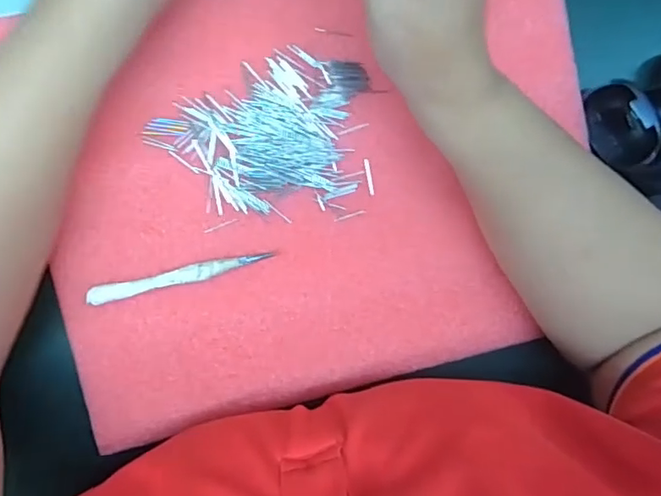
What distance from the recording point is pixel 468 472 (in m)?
0.23

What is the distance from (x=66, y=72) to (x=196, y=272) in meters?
0.13

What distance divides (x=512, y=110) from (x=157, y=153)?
0.665 ft

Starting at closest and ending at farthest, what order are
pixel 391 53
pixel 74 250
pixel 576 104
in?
pixel 391 53 < pixel 74 250 < pixel 576 104

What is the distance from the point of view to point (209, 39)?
329mm

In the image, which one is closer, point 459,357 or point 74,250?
point 74,250

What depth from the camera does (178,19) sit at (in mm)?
326

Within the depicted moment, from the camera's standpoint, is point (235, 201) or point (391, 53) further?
point (235, 201)

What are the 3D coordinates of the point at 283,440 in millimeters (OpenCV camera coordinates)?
(-23, 94, 270)

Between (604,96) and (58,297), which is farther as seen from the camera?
(604,96)

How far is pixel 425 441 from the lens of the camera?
0.25 metres

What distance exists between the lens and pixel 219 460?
0.839ft

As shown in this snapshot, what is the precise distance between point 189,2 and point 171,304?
0.18 meters

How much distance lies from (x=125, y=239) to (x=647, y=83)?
0.36 meters

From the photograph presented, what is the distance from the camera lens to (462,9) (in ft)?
0.82

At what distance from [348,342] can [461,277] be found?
0.09 meters

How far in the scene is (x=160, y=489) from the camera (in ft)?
0.80

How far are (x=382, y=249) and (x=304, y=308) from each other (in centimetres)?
6.2

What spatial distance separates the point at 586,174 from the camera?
12.17 inches

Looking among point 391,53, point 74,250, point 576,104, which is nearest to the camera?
point 391,53

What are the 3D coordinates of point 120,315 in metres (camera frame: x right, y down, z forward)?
(-0.126, 0.040, 0.331)

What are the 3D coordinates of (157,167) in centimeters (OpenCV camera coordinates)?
(-10.3, -4.8, 33.0)

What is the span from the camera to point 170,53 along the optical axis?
328mm
